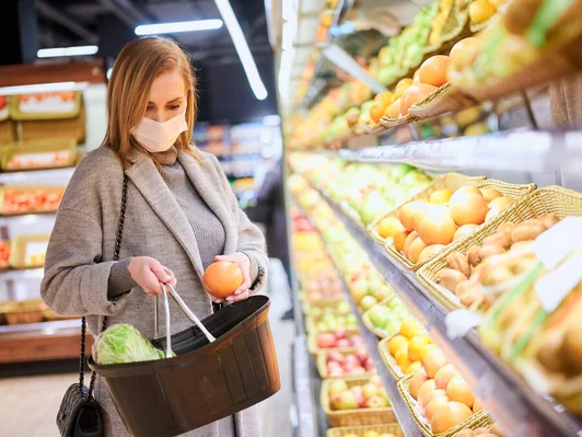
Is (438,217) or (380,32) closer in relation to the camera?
(438,217)

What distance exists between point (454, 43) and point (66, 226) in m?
1.39

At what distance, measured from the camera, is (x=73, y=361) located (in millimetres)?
5512

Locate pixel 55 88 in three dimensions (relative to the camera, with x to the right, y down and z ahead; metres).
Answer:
(-2.12, -1.17, 5.57)

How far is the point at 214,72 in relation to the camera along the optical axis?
1469 cm

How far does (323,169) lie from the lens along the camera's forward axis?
523 centimetres

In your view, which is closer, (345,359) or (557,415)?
(557,415)

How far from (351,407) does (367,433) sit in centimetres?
30

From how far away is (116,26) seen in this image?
10732mm

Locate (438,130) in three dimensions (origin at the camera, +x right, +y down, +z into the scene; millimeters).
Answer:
(426, -253, 1765)

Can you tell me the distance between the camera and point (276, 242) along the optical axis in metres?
7.19

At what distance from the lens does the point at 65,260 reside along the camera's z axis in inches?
71.1

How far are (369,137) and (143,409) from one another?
190 centimetres

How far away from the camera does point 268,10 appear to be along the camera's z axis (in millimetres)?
4810

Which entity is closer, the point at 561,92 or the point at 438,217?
the point at 561,92

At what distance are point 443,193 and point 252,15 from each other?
11.9m

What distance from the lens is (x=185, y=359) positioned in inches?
57.1

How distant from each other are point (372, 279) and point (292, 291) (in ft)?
8.80

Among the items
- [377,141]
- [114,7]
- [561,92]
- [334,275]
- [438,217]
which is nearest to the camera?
[561,92]

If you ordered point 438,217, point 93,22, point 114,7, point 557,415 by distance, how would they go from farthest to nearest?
point 93,22
point 114,7
point 438,217
point 557,415

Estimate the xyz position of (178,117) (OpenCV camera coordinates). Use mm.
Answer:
(-360, -323, 1977)

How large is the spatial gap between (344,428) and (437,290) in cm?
181

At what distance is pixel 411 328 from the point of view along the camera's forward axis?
7.93 ft
